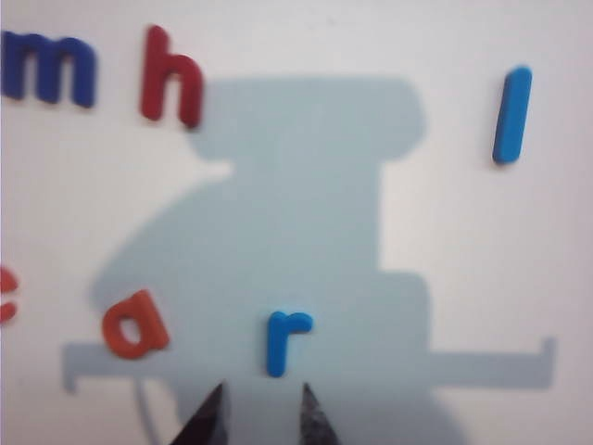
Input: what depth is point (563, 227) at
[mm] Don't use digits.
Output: one hundred fifty millimetres
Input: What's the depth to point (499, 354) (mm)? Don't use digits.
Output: one hundred fifty-six millimetres
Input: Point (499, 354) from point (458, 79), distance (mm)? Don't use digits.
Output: one hundred millimetres
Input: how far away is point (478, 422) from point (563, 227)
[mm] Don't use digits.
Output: seventy-eight millimetres
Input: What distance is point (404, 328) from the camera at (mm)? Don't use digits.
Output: one hundred fifty-six millimetres
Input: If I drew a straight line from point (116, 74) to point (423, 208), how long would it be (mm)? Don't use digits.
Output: one hundred twenty-one millimetres
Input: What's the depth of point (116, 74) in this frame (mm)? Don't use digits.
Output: one hundred fifty-three millimetres
